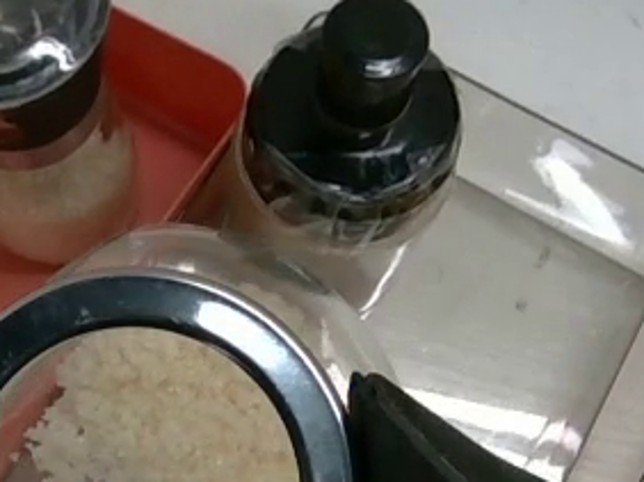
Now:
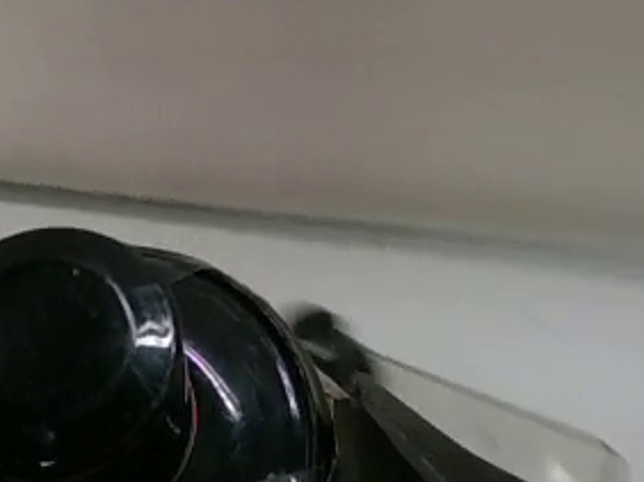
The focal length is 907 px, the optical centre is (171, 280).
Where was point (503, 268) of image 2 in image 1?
out of view
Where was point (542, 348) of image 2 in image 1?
[603, 31]
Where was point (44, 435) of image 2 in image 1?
moved
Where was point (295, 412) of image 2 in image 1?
moved
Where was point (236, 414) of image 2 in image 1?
moved
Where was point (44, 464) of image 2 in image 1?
moved
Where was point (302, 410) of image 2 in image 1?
moved
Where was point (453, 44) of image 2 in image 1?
out of view
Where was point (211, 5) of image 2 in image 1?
out of view
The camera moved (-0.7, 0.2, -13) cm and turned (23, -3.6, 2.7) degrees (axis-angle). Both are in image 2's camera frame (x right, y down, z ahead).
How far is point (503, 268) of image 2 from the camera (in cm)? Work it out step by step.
Same point in image 1: out of view, so can't triangulate
Estimated depth: about 54.2 cm
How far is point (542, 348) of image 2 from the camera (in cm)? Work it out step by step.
Same point in image 1: (603, 31)
Lens distortion: small
Corrected for the turn = (603, 31) rotated by (-23, 3.6, -2.7) degrees = (657, 378)
Disparity in x = 657 - 542 = 115 px
Pixels from centre = 657 - 171 = 486 px
Depth = (focal length * move right - pixels from centre * move ahead) / disparity = (907 * (-0.7) - 486 * (-13)) / 115 = (-634.9 - (-6318)) / 115 = 5683.1 / 115 = 49.4 cm
